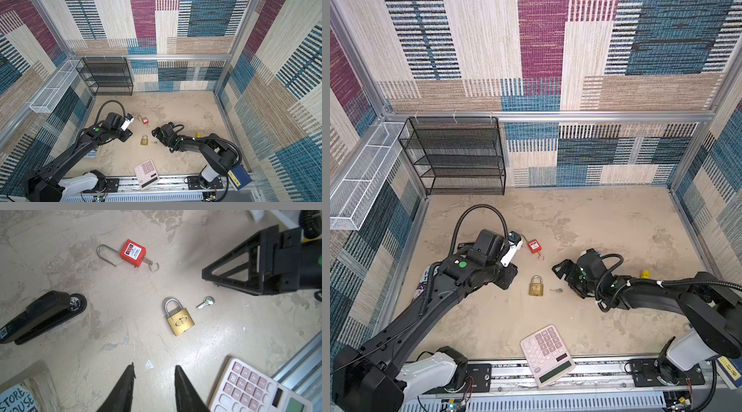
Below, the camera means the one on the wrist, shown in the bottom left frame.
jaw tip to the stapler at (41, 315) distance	8.6 inches
